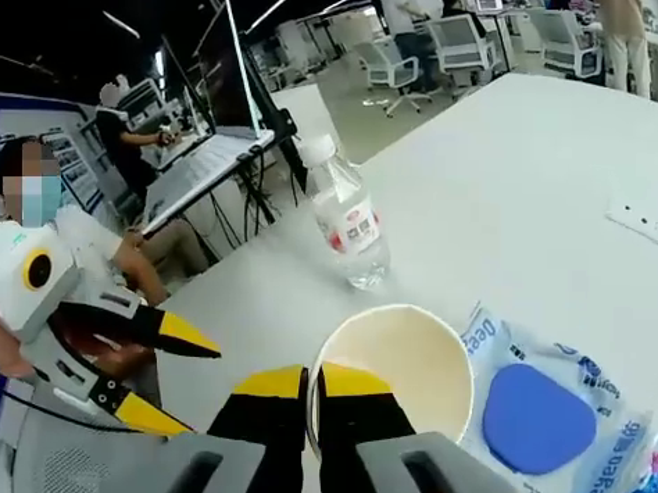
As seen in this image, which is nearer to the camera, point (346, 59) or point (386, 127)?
point (386, 127)

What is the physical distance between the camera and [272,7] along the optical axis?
3858mm

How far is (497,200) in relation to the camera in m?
0.35

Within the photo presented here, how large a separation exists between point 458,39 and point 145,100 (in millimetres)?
4513

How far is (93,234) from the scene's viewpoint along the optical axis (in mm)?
652

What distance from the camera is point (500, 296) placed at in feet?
0.83

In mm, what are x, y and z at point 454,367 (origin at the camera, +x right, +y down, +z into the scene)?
(56, 53, 112)

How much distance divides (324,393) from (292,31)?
5.75m

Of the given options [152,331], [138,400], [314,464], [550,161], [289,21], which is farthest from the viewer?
[289,21]

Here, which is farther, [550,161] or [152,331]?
[550,161]

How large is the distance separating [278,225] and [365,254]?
0.26 meters

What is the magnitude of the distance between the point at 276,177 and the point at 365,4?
12.870 ft

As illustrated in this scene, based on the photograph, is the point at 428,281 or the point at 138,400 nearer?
the point at 138,400

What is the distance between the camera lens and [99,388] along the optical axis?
11.9cm

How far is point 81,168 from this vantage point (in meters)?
2.82

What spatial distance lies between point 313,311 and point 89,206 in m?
3.82

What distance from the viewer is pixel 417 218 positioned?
0.39 metres

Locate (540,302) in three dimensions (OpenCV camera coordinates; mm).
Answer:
(205, 55, 225)

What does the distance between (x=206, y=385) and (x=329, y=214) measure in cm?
24.4

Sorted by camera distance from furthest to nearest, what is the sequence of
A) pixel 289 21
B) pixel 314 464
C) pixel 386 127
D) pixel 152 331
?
pixel 289 21
pixel 386 127
pixel 314 464
pixel 152 331

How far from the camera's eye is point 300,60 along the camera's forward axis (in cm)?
456.8

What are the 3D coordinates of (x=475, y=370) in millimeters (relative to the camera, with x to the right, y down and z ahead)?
(121, 101, 203)

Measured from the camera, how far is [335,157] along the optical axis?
25.1cm
